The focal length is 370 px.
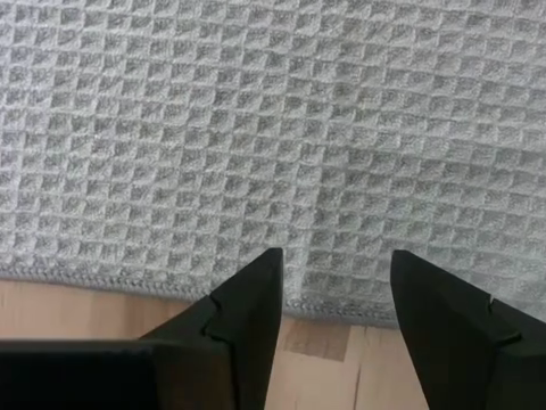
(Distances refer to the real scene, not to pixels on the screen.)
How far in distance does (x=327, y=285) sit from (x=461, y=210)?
0.174 ft

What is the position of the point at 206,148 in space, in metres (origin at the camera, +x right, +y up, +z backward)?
(-0.023, 0.019, -0.130)

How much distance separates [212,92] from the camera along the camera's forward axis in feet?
0.424

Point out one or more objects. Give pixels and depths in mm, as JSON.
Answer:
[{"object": "hem", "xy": [76, 277], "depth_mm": 137}]

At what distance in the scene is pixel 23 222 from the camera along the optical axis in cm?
13.9

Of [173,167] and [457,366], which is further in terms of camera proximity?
[173,167]

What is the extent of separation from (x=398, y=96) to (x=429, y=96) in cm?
1.0

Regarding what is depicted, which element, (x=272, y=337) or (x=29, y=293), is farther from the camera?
(x=29, y=293)

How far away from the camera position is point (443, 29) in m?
0.120

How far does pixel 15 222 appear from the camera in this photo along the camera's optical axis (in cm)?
13.9

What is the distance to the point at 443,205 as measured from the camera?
12.2cm

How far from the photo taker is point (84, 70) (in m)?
0.134

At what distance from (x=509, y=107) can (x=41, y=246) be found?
6.72 inches

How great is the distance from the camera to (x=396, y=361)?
0.126 metres

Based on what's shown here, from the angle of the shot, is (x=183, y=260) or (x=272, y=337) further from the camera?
(x=183, y=260)

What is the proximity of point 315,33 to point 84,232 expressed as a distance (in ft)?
0.350

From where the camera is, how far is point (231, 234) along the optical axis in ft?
0.428

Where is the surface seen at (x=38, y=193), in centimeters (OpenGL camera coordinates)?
(-8.3, 0.4, -13.8)
